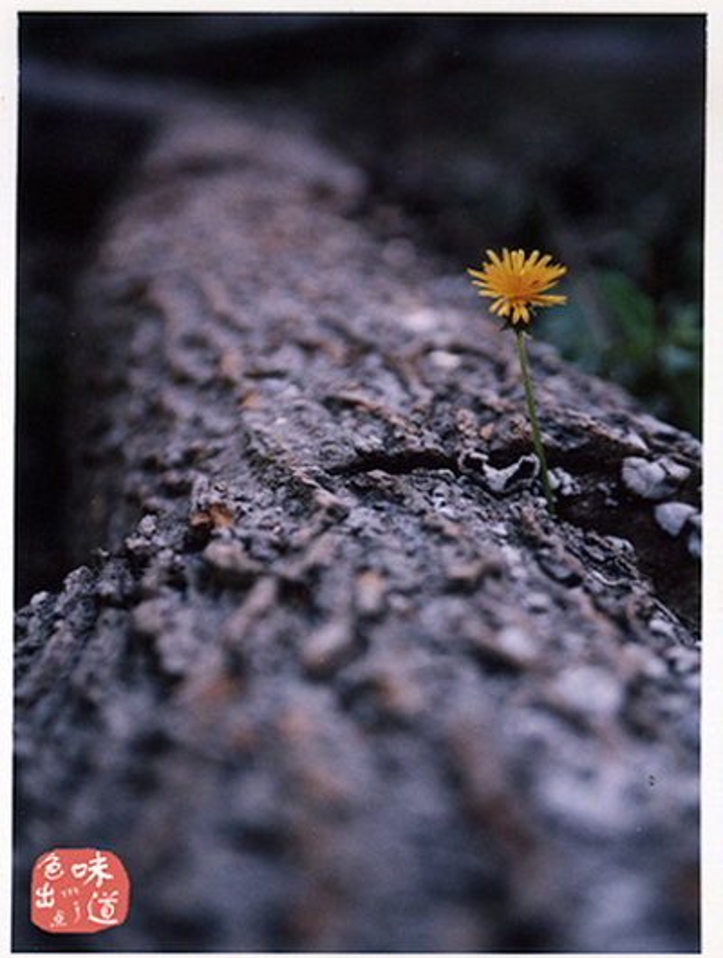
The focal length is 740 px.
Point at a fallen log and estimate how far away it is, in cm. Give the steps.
Location: (355, 593)
Endpoints: (167, 116), (492, 948)
Size in the image = √((492 − 167)² + (948 − 116)²) = 893 px
True size ≈ 45.0 cm
Depth = focal length × true size / size in the image = 740 × 45.0 / 893 = 37.3 cm
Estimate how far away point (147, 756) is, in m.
0.330
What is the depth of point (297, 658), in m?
0.338
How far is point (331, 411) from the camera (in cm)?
49.4
